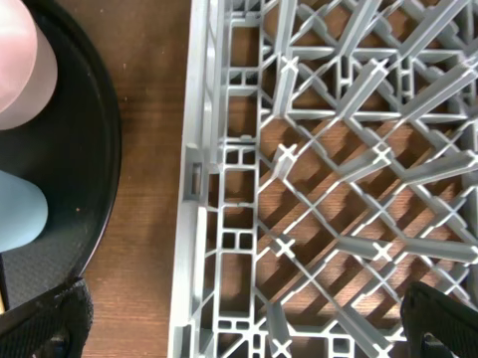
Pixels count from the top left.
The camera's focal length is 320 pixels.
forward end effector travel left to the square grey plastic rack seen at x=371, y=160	4.0 inches
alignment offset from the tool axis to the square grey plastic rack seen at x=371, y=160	right 2.9 inches / up 0.1 inches
